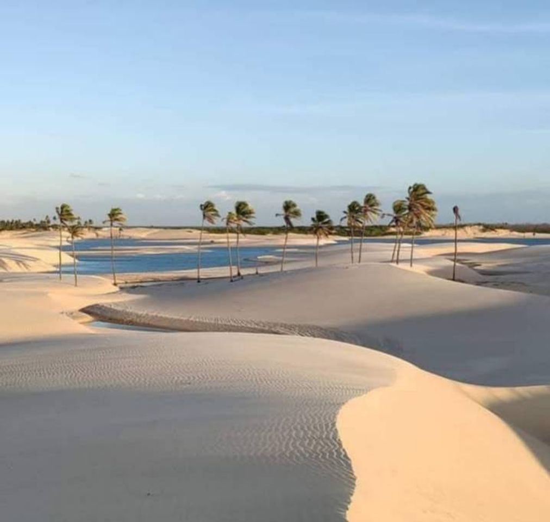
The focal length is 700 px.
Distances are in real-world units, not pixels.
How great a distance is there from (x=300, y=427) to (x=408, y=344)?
2214cm

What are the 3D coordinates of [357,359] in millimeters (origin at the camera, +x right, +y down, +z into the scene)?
(2677, 3207, 22797)

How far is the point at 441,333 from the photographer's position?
114ft

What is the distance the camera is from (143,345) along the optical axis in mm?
24172

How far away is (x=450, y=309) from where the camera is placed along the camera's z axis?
38.9 meters

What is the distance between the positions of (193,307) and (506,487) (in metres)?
36.5

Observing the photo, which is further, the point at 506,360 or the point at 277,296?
the point at 277,296

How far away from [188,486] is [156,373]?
9.86 meters

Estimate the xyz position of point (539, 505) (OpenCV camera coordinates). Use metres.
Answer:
(4.36, 4.02, 11.55)

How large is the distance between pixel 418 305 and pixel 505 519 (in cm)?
3083

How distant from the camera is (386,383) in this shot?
17359 millimetres

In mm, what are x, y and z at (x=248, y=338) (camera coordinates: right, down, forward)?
(-1053, 3032, 27453)

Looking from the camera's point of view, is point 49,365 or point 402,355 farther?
point 402,355

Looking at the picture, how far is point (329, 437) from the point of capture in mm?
10703

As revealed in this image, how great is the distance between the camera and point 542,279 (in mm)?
68750

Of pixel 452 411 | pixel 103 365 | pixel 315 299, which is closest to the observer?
pixel 452 411

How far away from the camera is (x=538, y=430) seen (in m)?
17.9

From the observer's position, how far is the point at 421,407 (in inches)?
602

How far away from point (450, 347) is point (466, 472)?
20671 mm

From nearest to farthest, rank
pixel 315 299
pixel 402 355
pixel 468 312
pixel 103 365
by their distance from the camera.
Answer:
1. pixel 103 365
2. pixel 402 355
3. pixel 468 312
4. pixel 315 299

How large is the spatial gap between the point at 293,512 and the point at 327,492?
593 millimetres

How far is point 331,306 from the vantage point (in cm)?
4312

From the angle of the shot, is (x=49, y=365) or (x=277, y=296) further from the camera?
(x=277, y=296)
